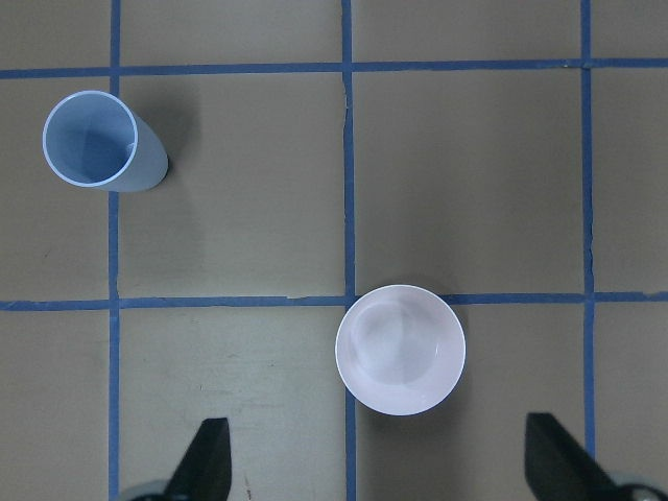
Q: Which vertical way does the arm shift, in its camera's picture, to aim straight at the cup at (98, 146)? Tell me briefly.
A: Shift up, then it points at the cup at (98, 146).
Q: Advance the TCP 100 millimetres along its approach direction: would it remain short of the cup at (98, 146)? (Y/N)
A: Y
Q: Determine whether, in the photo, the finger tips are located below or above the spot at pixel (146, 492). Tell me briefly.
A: The finger tips appear above the spot at pixel (146, 492) in the photo.
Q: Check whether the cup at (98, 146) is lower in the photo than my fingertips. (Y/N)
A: N.
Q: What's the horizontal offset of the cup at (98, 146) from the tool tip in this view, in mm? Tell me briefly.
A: From here, 244 millimetres to the left.
